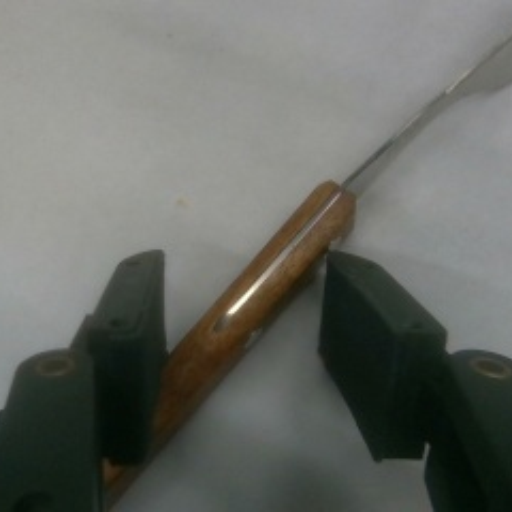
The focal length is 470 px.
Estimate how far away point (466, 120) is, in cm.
11.6
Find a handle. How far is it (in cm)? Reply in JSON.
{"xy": [210, 348], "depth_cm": 9.7}
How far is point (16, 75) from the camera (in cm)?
13.2
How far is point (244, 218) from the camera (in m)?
0.12
